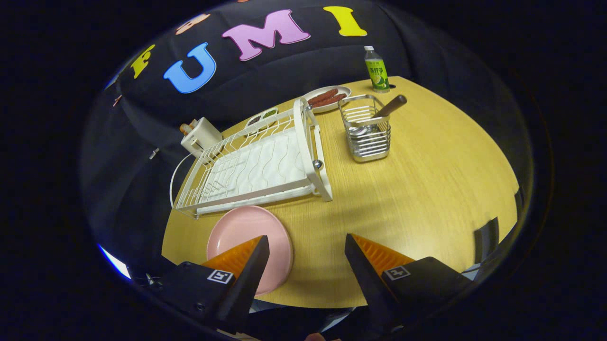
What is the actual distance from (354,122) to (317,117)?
0.274 m

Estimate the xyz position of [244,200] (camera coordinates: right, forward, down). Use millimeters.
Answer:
(-129, 302, 57)

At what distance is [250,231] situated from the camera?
255mm

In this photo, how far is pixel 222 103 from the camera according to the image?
64.3 cm

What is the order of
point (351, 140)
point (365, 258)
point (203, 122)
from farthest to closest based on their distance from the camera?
point (203, 122)
point (351, 140)
point (365, 258)

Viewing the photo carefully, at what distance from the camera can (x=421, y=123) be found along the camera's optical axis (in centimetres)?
26.4

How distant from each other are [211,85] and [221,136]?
0.335m

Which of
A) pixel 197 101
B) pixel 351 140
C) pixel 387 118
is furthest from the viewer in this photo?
pixel 197 101

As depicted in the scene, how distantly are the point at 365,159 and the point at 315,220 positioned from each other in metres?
0.143

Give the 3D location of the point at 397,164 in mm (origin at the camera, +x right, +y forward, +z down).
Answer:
(154, 232, -25)

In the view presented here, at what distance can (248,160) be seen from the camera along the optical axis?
0.415m

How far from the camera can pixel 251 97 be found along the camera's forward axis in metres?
0.650

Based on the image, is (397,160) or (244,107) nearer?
(397,160)

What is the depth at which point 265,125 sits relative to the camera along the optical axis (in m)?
0.390

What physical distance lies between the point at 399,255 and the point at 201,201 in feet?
1.616

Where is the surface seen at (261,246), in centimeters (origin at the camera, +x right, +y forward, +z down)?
(-4.0, 11.8, 7.0)

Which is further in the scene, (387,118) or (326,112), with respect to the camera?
(326,112)

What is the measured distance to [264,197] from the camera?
28.1cm

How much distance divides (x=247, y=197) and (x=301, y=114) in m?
0.172

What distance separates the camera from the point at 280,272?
0.610 ft

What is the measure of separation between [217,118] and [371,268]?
943mm

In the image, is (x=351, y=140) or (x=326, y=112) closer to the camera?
(x=351, y=140)

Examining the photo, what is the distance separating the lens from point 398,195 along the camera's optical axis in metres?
0.199
